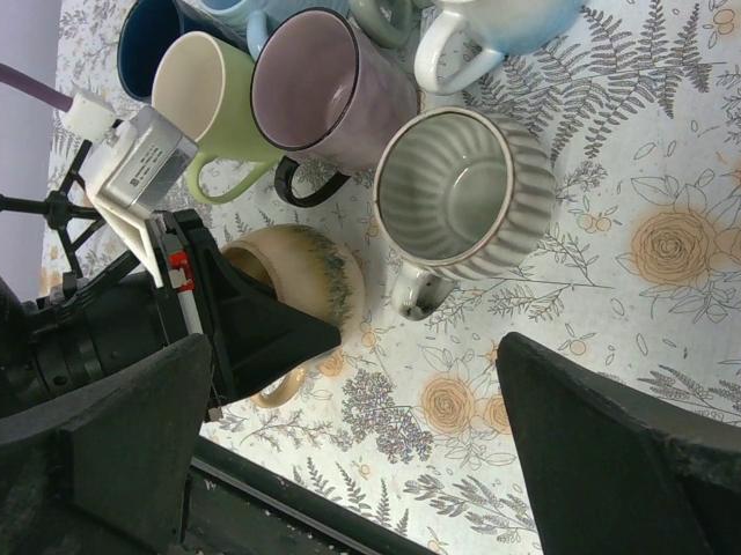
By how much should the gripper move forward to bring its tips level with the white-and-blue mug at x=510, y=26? 207 millimetres
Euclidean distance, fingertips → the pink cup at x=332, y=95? 303 millimetres
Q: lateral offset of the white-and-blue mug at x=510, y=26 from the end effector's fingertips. Right 86 millimetres
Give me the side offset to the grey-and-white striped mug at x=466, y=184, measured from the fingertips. Right 75 millimetres
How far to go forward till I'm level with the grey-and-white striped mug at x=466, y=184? 188 millimetres
